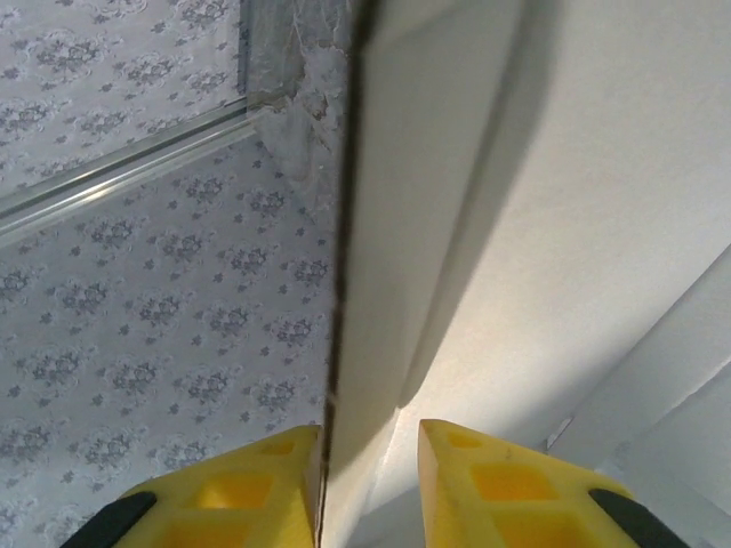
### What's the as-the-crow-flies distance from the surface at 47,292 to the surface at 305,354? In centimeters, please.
32.5cm.

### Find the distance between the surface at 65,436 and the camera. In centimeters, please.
51.3cm.

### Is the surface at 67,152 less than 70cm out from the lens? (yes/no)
Yes.

